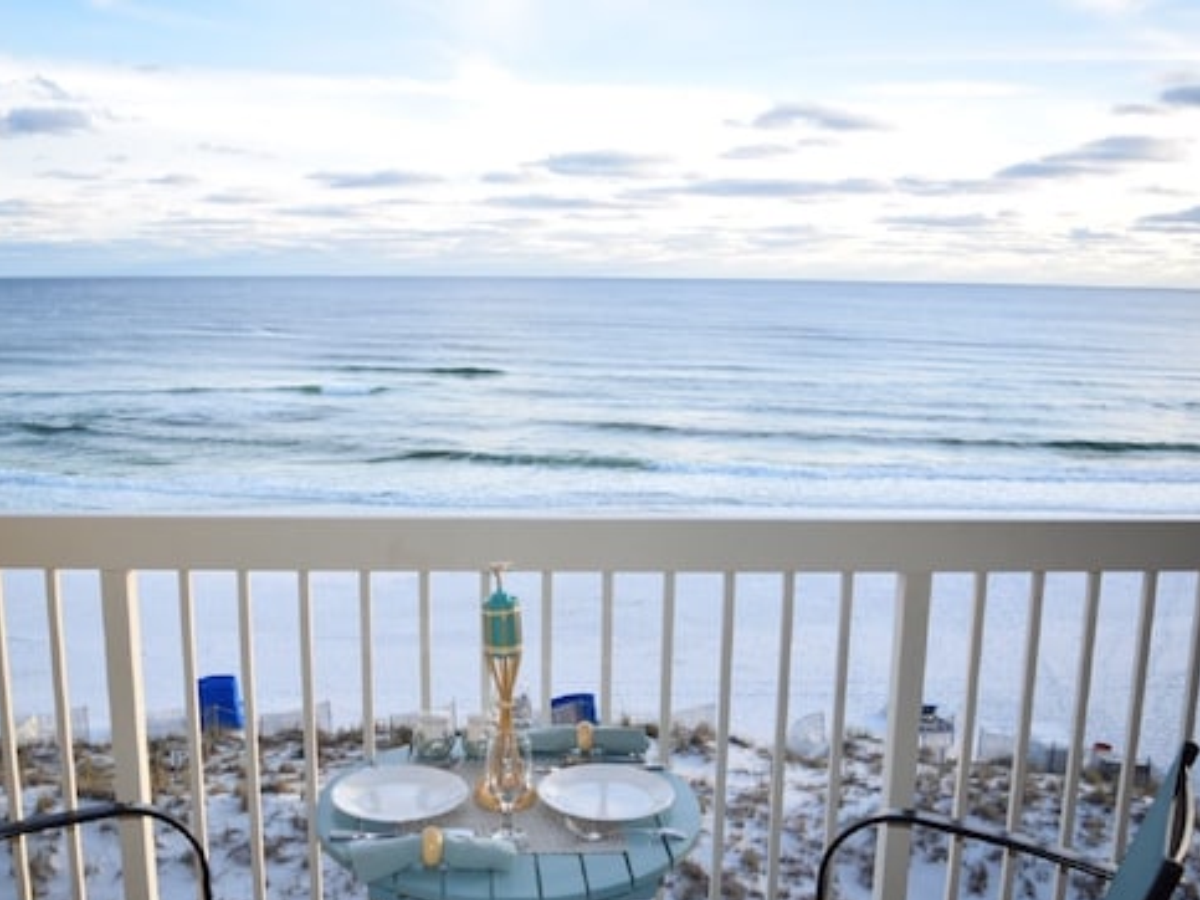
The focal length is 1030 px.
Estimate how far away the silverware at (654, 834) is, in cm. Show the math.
Opposite edges: (629, 834), (687, 834)
Actual size ≈ 8.4 cm
Apparent size = 687 - 629 = 58 px
Distance = focal length × actual size / apparent size = 1030 × 8.4 / 58 = 149.2 cm
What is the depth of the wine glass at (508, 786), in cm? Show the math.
Opposite edges: (497, 734), (519, 842)
Actual size ≈ 17.1 cm
Apparent size = √((519 - 497)² + (842 - 734)²) = 110 px
Distance = focal length × actual size / apparent size = 1030 × 17.1 / 110 = 160.1 cm
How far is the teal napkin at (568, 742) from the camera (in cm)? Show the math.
Opposite edges: (526, 740), (649, 742)
Actual size ≈ 21.1 cm
Apparent size = √((649 - 526)² + (742 - 740)²) = 123 px
Distance = focal length × actual size / apparent size = 1030 × 21.1 / 123 = 176.7 cm
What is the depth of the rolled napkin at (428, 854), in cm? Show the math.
Opposite edges: (344, 859), (514, 843)
Actual size ≈ 23.2 cm
Apparent size = √((514 - 344)² + (859 - 843)²) = 171 px
Distance = focal length × actual size / apparent size = 1030 × 23.2 / 171 = 139.7 cm
